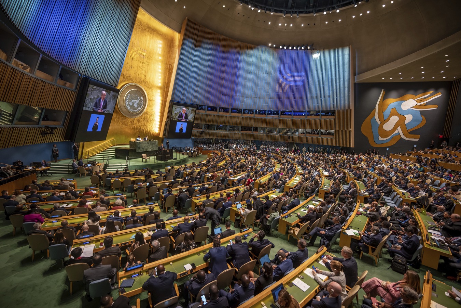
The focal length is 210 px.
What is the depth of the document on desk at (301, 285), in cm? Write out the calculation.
Edges: (294, 279), (307, 289)
Actual span ≈ 29.5 cm
Span in the image = sqrt((307 - 294)^2 + (289 - 279)^2) = 16 px
Depth = focal length * actual span / span in the image = 210 * 29.5 / 16 = 387.2 cm
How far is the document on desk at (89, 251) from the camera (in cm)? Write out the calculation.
Edges: (88, 244), (88, 257)
Actual span ≈ 27.1 cm
Span in the image = 257 - 244 = 13 px
Depth = focal length * actual span / span in the image = 210 * 27.1 / 13 = 437.8 cm
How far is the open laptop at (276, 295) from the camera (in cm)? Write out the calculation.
Edges: (281, 283), (274, 303)
Actual span ≈ 31.8 cm
Span in the image = sqrt((281 - 274)^2 + (303 - 283)^2) = 21 px
Depth = focal length * actual span / span in the image = 210 * 31.8 / 21 = 318.0 cm
